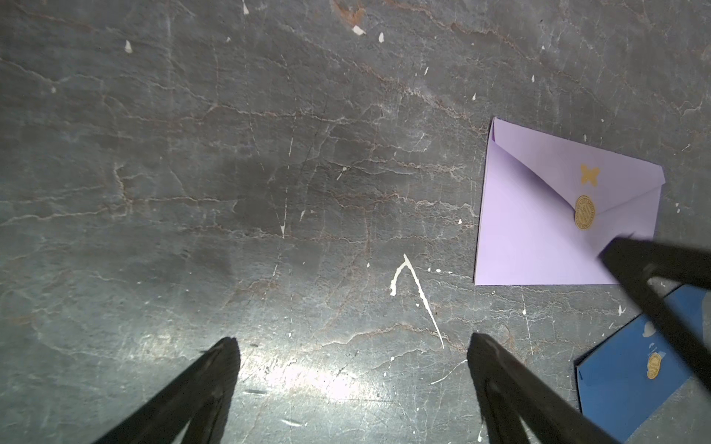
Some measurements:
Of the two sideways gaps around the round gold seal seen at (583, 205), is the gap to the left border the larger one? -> Yes
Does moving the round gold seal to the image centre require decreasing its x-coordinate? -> Yes
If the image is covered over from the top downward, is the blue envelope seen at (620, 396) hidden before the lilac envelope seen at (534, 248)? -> No
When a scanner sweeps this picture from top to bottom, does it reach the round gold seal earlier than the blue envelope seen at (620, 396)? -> Yes
